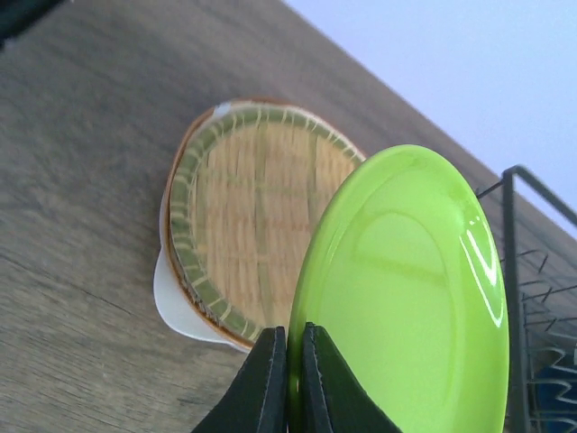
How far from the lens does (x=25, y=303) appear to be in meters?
0.192

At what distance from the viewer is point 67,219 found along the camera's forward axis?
0.217 m

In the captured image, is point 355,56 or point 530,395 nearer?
point 530,395

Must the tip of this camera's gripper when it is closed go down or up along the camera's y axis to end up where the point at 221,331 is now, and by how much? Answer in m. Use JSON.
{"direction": "down", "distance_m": 0.030}

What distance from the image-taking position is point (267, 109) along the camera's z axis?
27.2 cm

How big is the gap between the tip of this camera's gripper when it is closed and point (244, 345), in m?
0.124

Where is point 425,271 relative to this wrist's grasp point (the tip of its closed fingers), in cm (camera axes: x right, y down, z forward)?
(6.0, -1.1, 6.6)

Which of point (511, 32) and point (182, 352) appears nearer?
point (182, 352)

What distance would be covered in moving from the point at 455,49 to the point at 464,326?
0.362 m

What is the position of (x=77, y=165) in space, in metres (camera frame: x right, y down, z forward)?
(-0.142, -0.036, 0.231)

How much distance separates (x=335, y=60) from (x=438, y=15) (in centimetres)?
12.1

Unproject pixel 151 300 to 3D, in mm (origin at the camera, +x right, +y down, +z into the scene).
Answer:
(-90, 52, 226)

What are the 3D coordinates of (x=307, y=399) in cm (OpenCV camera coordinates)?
(0.3, 3.3, 6.5)

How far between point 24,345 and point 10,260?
48 mm

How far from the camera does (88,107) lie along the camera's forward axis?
24.9cm

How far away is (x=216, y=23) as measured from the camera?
0.346 metres

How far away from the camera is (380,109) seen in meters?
0.442

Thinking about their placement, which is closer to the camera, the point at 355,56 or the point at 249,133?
the point at 249,133

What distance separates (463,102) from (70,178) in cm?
45.7

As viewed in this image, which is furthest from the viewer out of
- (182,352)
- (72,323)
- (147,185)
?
(147,185)

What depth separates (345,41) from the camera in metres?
0.440

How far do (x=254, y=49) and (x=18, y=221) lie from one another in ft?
0.872

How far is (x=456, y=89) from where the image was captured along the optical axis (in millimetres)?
450

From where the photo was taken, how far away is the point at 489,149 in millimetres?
510

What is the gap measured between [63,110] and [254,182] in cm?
13.9

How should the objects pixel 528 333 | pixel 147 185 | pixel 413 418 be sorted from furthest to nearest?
pixel 528 333 → pixel 147 185 → pixel 413 418

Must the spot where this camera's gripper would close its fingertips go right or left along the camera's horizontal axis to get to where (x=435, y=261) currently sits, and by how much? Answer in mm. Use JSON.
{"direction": "right", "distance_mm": 66}
